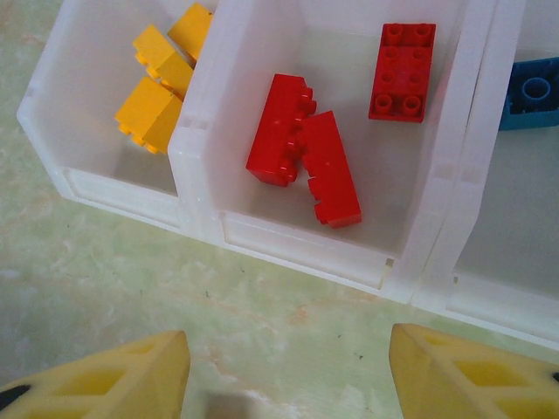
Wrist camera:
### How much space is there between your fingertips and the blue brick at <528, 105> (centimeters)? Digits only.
19

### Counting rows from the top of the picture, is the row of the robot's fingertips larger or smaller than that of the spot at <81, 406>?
smaller

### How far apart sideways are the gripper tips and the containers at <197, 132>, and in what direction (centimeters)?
4 to the left

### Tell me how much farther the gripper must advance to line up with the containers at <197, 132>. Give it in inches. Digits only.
4

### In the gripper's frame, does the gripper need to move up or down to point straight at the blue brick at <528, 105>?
up

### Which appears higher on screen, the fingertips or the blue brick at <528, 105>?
the blue brick at <528, 105>

